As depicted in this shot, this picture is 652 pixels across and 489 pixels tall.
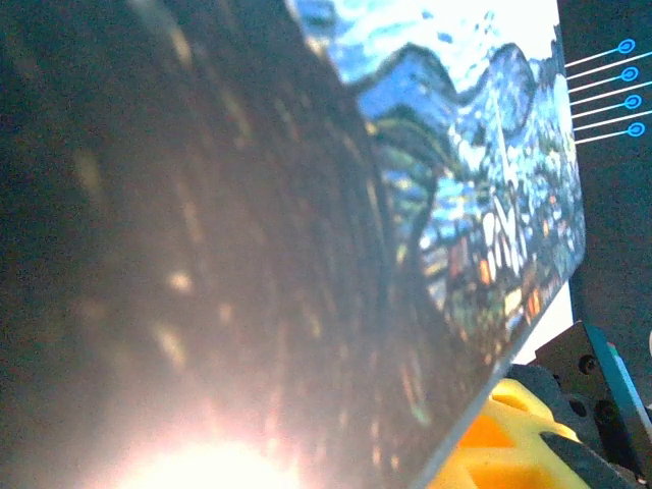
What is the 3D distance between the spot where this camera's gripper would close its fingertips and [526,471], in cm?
4.6

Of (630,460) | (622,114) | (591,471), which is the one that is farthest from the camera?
(622,114)

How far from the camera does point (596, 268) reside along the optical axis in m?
0.555

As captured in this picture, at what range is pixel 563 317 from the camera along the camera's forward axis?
1.560ft

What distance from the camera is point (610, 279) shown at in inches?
21.46

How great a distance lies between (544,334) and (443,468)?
15.80 inches

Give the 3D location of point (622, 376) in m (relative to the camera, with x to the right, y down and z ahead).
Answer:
(0.095, 0.042, 0.126)

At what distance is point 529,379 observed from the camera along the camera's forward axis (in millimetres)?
120

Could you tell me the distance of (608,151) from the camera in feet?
1.762

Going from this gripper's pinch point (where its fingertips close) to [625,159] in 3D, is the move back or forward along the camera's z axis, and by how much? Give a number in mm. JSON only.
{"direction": "forward", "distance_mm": 433}

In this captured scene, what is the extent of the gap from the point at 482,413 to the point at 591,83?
2.094ft

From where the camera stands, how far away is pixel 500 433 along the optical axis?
0.063 meters

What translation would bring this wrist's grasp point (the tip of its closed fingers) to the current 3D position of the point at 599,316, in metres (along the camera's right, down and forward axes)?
(0.386, 0.068, 0.462)

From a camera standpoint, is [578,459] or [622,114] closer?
[578,459]

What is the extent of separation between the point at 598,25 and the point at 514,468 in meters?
0.677

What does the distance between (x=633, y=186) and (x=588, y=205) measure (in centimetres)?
5.5

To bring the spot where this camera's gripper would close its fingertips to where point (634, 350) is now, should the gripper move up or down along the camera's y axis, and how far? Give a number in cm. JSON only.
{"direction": "down", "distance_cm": 11.1}

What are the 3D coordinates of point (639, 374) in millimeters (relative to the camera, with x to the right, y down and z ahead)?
(424, 177, 531)

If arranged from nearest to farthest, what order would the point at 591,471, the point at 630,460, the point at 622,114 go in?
1. the point at 591,471
2. the point at 630,460
3. the point at 622,114

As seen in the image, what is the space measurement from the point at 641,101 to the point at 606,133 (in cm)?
5.1

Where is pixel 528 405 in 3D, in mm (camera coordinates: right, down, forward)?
(58, 46, 112)

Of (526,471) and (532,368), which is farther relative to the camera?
(532,368)

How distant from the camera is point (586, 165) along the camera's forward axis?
0.555 metres

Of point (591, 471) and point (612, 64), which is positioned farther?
point (612, 64)

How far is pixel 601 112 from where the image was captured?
53.9 cm

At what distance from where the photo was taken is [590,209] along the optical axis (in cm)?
55.4

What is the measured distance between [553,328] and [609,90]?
346mm
